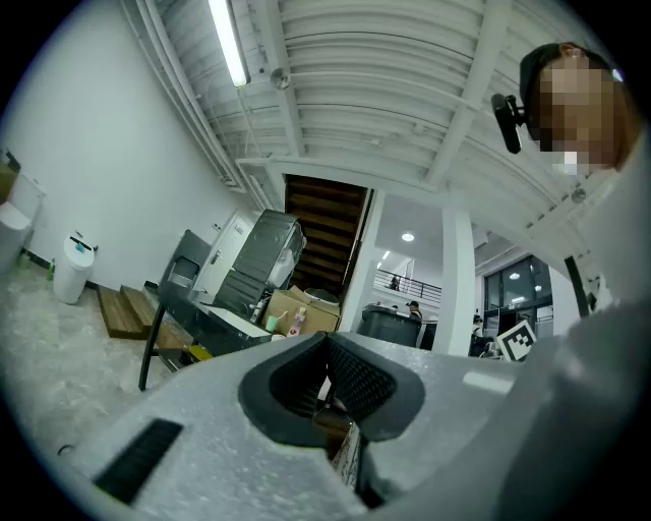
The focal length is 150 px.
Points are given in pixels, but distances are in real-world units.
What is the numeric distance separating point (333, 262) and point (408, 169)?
78.08 inches

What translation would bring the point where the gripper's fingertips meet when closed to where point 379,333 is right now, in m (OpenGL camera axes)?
(0.486, -0.646, -1.160)

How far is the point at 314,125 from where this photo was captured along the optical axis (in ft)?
4.855

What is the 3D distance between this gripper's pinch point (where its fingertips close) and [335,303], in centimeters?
199.2

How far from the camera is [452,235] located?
131.0 cm

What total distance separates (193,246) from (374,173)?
115.58 inches

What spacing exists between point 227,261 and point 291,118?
306.4 cm

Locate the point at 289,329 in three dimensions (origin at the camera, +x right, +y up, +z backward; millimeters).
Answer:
(-264, -532, -1046)

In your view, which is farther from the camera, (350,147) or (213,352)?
(350,147)

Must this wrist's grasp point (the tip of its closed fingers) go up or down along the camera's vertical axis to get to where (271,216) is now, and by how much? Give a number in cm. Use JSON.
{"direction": "up", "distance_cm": 54.0}

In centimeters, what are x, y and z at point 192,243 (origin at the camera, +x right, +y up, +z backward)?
(-220.5, 21.4, -208.2)

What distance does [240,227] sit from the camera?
3.318 meters

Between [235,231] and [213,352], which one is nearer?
[213,352]

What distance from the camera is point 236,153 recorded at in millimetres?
2082

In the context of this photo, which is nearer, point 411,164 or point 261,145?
point 411,164

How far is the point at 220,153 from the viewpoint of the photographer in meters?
1.747

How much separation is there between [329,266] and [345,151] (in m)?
1.950

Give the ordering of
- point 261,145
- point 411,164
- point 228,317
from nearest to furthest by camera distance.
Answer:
point 228,317 → point 411,164 → point 261,145

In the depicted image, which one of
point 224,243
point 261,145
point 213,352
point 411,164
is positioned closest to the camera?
point 213,352

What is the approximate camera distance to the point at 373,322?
1338 millimetres

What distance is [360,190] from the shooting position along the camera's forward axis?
80.79 inches

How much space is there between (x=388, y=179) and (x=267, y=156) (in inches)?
70.66

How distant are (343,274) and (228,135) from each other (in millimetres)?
3152

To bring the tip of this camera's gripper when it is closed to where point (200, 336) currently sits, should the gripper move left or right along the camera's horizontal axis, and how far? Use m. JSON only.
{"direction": "left", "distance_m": 0.625}

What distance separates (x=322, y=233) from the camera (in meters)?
2.622

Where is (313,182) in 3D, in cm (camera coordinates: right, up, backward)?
(-17.7, 111.2, -217.2)

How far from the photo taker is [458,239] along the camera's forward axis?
1.208 metres
